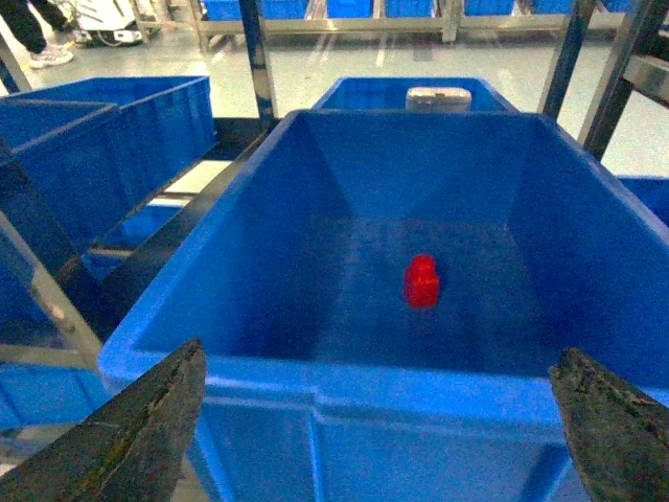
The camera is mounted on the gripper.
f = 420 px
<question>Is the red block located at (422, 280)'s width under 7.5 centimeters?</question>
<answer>Yes</answer>
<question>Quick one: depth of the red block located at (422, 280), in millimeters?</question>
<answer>472 millimeters</answer>
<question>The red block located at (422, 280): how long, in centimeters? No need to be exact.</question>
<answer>6 centimeters</answer>
